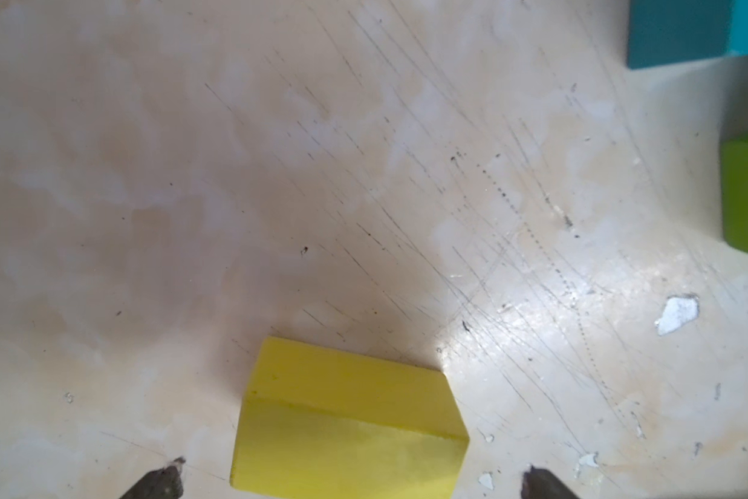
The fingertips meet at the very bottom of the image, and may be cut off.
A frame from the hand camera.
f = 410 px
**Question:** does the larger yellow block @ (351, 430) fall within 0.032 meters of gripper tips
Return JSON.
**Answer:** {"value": true}

